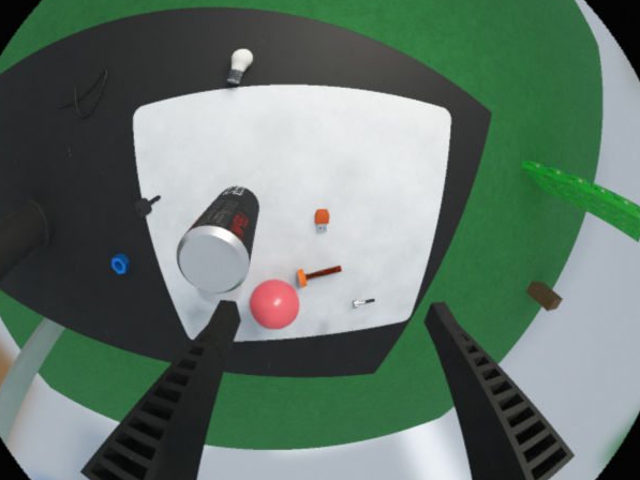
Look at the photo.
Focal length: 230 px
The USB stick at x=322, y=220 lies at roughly 28 centimetres from the camera.
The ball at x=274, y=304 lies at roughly 25 centimetres from the camera.
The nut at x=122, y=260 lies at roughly 24 centimetres from the camera.
